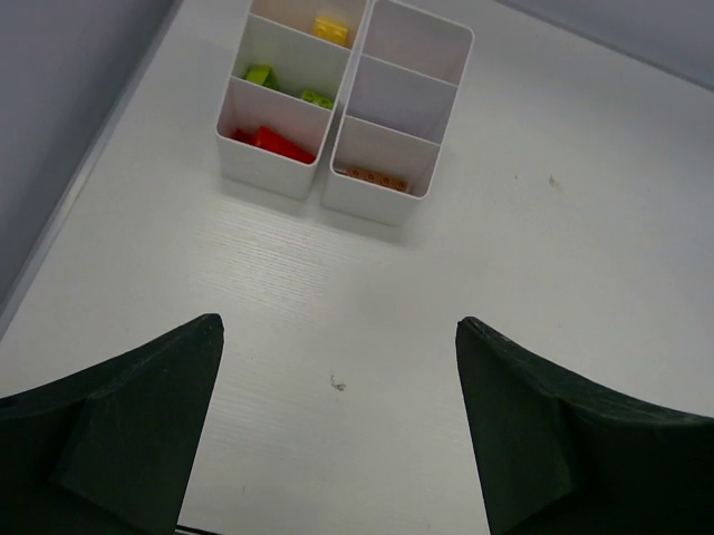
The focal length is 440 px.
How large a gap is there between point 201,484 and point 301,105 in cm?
33.0

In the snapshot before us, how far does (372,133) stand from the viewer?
0.388m

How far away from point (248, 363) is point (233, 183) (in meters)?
0.179

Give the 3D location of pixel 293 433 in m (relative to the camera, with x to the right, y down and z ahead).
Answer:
(-0.051, 0.139, 0.380)

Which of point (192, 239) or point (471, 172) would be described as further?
point (471, 172)

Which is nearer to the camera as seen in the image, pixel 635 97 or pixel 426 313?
pixel 426 313

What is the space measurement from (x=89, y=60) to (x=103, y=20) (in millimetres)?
42

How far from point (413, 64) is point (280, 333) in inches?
11.48

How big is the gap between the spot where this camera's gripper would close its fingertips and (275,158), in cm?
26.6

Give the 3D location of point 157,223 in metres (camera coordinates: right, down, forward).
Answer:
(-0.183, -0.048, 0.409)

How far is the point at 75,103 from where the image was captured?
41.8 cm

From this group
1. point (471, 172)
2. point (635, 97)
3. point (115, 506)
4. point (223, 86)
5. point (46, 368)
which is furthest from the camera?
point (635, 97)

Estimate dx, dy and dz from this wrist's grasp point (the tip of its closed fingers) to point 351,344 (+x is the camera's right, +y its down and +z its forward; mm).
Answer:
(5, 50, 263)

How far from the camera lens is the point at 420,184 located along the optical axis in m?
0.410

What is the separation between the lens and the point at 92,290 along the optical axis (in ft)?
1.249

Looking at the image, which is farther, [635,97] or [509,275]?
[635,97]

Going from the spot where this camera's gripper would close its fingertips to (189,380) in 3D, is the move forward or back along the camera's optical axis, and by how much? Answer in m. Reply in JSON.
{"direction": "back", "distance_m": 0.029}

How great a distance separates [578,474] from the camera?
0.068m

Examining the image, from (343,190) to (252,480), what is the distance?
0.871ft

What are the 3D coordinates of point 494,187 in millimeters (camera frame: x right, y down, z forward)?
(162, -99, 495)

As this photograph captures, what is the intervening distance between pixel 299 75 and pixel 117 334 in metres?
0.288

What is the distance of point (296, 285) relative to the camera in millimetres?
418

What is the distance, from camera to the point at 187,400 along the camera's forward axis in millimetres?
119

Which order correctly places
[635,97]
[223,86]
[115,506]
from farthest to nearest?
1. [635,97]
2. [223,86]
3. [115,506]

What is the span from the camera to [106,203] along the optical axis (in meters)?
0.405

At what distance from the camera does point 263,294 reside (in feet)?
1.343

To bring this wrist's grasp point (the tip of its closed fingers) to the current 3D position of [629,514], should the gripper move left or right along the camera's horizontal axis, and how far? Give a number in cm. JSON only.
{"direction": "right", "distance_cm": 4.4}
